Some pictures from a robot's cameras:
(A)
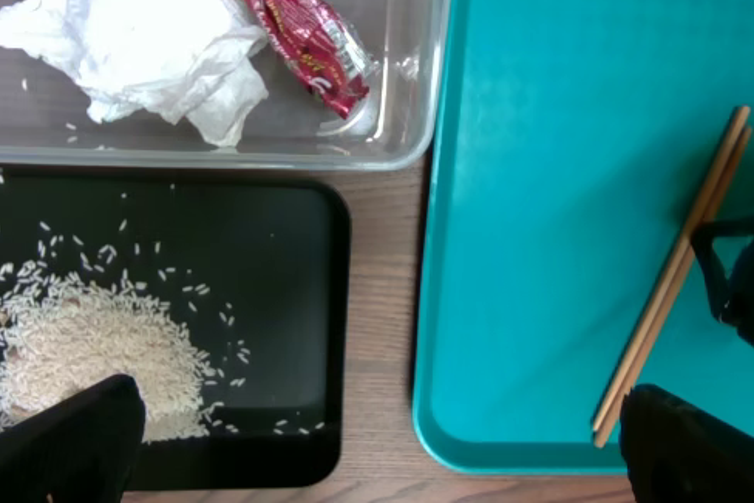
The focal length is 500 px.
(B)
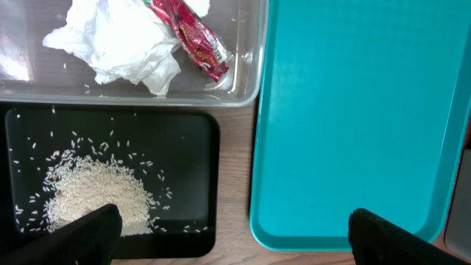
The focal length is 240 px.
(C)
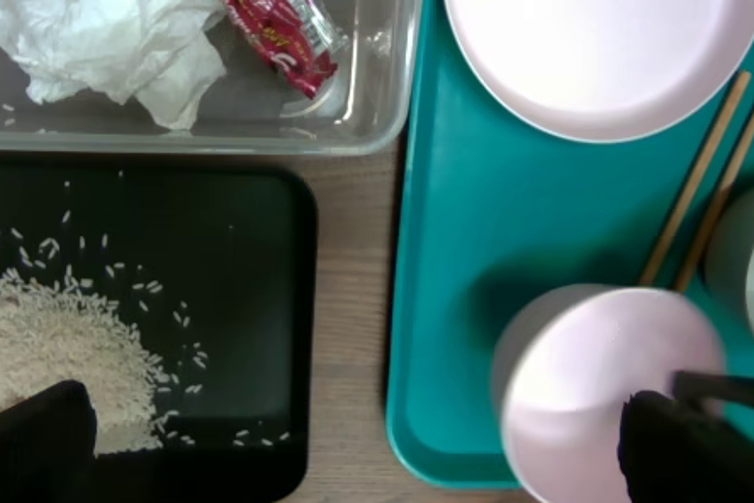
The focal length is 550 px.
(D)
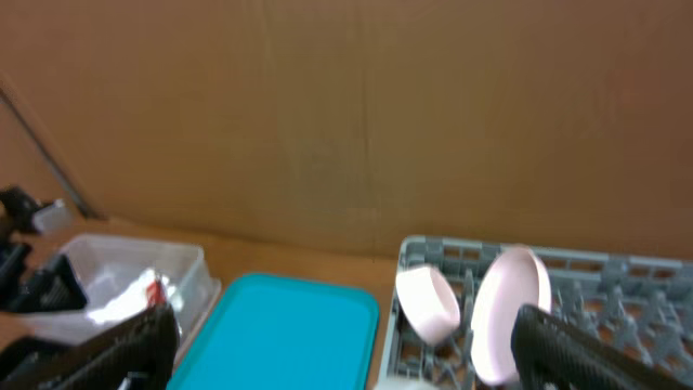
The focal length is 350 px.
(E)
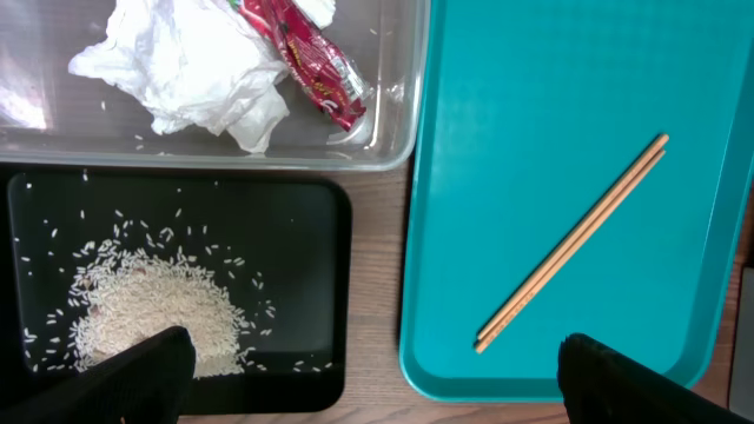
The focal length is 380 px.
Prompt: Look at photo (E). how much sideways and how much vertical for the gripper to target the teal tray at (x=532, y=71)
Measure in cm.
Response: Right by 12.6 centimeters; up by 4.0 centimeters.

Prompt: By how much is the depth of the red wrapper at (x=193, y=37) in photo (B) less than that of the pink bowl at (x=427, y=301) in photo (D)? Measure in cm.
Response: 24.0 centimeters.

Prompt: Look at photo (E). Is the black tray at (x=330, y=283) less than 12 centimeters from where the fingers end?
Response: No.

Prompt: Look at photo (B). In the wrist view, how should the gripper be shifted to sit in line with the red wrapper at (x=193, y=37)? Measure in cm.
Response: Left by 4.7 centimeters; up by 5.2 centimeters.

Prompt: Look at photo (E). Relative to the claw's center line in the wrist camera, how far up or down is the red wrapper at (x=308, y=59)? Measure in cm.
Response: Up by 5.2 centimeters.

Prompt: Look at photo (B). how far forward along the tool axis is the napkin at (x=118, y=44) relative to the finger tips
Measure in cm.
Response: 18.4 centimeters.

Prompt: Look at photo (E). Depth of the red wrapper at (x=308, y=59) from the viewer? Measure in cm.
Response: 26.1 centimeters.

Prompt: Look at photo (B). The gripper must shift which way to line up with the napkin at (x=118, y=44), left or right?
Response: Left.

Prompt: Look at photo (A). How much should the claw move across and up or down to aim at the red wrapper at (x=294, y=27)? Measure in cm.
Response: Left by 4.7 centimeters; up by 5.1 centimeters.

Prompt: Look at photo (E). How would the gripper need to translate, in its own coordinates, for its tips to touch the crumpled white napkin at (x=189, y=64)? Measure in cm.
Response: Left by 11.9 centimeters; up by 5.1 centimeters; forward by 18.6 centimeters.

